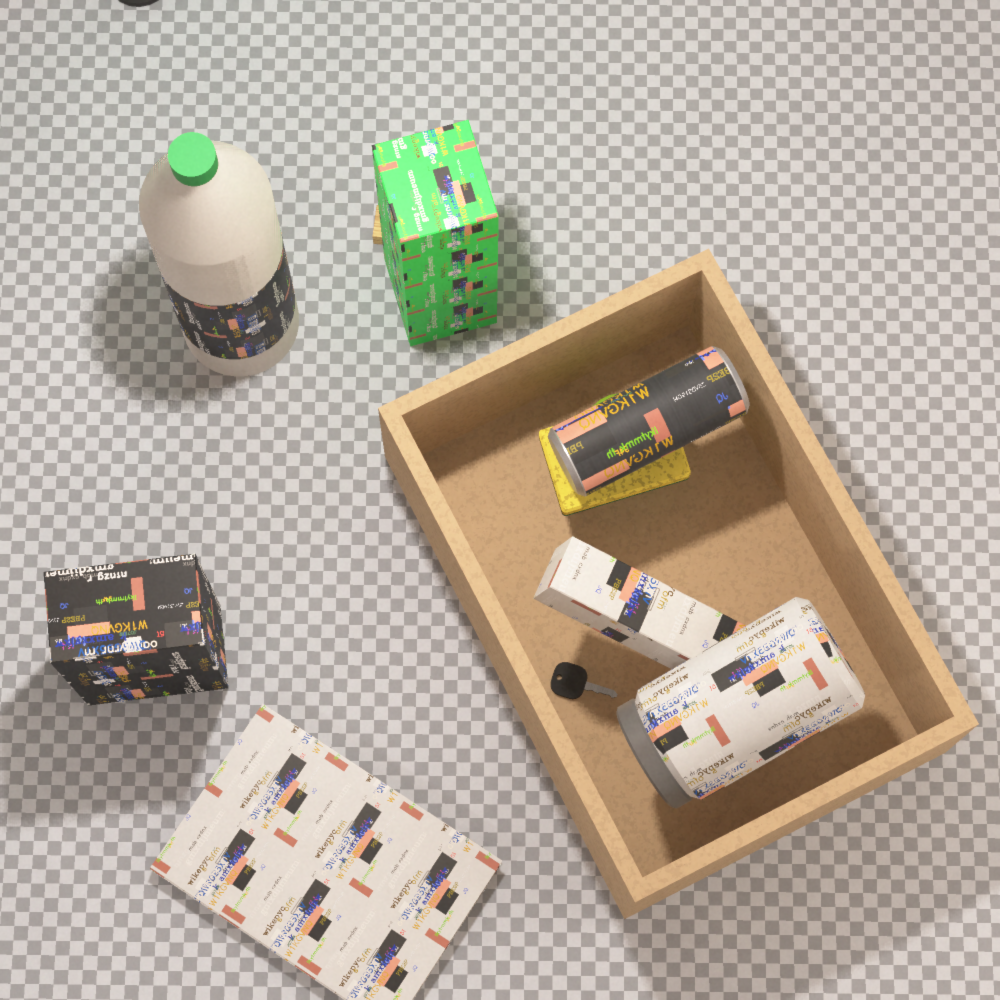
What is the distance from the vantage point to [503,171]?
182.2 centimetres

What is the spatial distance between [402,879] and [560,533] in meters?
0.28

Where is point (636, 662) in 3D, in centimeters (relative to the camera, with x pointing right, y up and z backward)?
(9.9, -11.7, -171.9)

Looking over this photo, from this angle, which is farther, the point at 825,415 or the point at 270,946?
the point at 825,415

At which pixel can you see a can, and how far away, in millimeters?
[649, 420], 1624 millimeters

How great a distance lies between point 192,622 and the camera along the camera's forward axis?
1568 mm

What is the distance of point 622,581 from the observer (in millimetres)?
1598

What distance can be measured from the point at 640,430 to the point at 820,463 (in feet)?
0.42

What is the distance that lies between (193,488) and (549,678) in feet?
0.98

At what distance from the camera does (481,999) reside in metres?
1.66

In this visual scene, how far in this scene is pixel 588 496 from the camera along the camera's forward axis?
1671 mm

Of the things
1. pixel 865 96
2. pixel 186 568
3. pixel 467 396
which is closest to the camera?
pixel 186 568

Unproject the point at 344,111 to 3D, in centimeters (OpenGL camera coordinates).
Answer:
(-12.0, 29.9, -183.4)

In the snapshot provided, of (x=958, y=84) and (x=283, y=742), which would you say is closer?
(x=283, y=742)

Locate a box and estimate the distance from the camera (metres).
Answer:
(136,629), 1.566 metres

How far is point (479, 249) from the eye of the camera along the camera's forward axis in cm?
163.2

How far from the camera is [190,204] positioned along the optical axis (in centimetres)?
151.6

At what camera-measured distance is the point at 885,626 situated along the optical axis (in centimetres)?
165.2

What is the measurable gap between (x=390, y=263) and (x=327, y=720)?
0.34m
